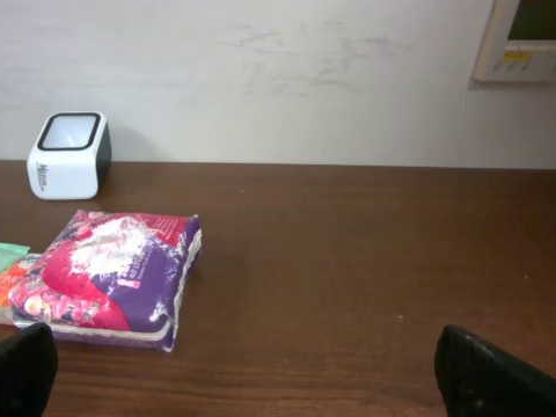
width (the red-and-purple pack) = 120 mm
the red-and-purple pack z distance from camera = 276 mm
